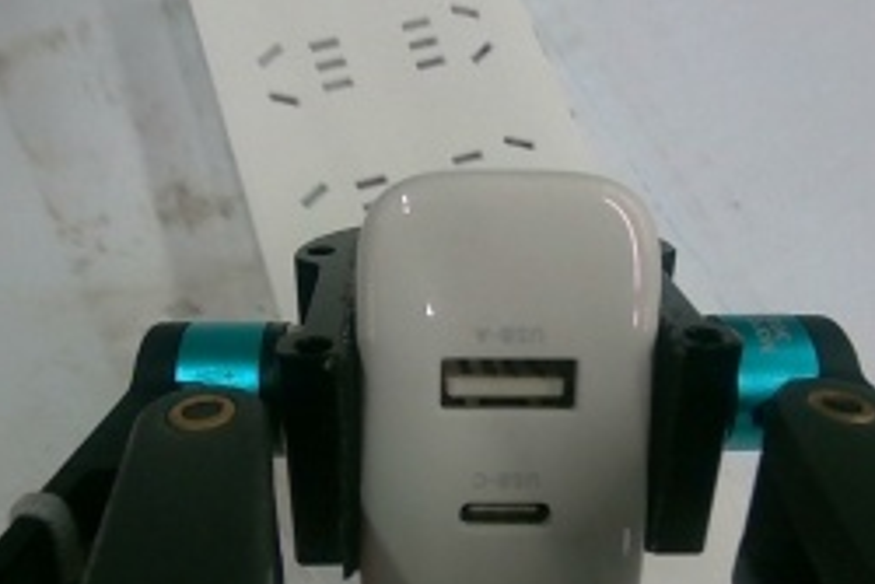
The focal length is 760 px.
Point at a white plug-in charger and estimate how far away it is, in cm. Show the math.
Location: (505, 271)
Edge pixels: (365, 416), (645, 416)
Apparent size = 645 − 365 = 280 px
Actual size ≈ 3.4 cm
Distance from the camera = focal length × actual size / apparent size = 760 × 3.4 / 280 = 9.2 cm
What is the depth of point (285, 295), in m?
0.17
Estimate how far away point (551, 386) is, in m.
0.09
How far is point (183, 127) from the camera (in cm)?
21.8
